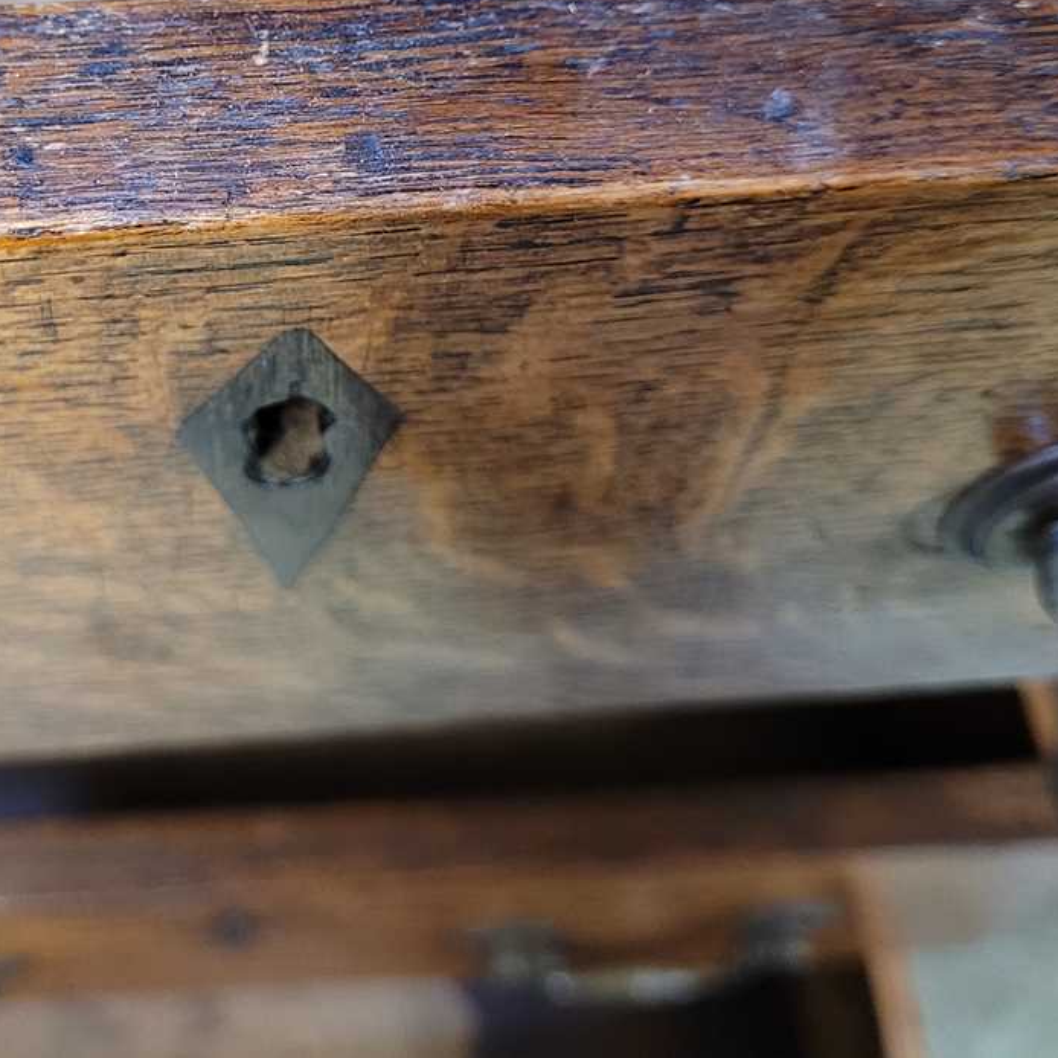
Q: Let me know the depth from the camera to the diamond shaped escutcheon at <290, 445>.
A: 36.9 cm.
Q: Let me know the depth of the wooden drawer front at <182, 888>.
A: 51.8 cm.
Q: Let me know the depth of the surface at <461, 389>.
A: 36.1 cm.
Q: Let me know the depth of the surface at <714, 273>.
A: 34.2 cm.
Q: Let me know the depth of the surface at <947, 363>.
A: 36.2 cm.
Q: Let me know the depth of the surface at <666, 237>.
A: 33.5 cm.
